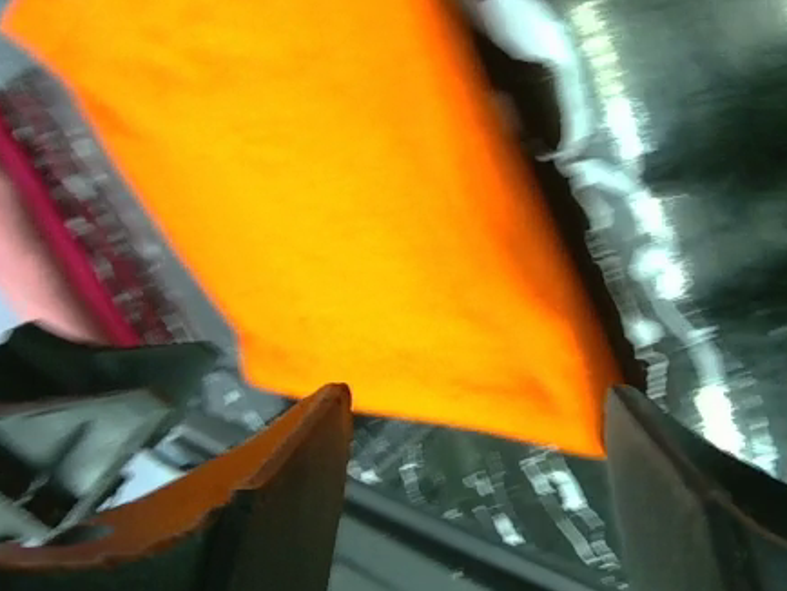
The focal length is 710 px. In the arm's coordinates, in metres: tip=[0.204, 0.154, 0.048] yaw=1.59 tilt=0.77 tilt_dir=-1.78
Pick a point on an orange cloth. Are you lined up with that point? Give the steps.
Orange cloth: at (252, 37)
Spot straight below the gripper: (558, 335)
Error right in the image ~ -0.098 m
Error up in the image ~ 0.047 m
Image right, in the arm's axes = (cos(yaw), sin(yaw)) = (cos(1.59), sin(1.59)) = (-0.019, 1.000)
Image up, in the arm's axes = (-sin(yaw), cos(yaw)) = (-1.000, -0.019)
Move = error right * image right + error up * image up = -0.098 * (-0.019, 1.000) + 0.047 * (-1.000, -0.019) = (-0.045, -0.099) m
New position = tip + move = (0.204, 0.154) + (-0.045, -0.099) = (0.159, 0.055) m
Distance to move = sqrt((-0.045)**2 + (-0.099)**2) = 0.109 m
Lined up (within 0.02 m)? 0.109 >= 0.02, so no
